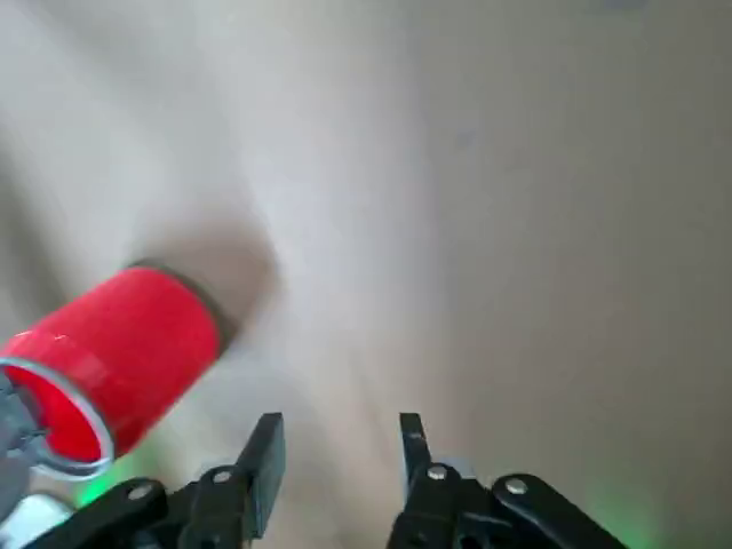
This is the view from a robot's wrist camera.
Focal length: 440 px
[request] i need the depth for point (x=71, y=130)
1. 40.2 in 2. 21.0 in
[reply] 2. 21.0 in
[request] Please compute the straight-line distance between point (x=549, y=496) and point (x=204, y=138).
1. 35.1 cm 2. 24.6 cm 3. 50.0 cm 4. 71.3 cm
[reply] 3. 50.0 cm
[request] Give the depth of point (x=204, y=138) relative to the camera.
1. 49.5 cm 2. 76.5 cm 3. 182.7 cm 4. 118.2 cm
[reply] 1. 49.5 cm
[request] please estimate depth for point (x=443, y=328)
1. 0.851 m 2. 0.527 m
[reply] 2. 0.527 m
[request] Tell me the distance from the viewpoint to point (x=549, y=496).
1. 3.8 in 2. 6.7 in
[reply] 1. 3.8 in
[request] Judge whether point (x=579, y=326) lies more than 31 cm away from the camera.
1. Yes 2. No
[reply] 1. Yes
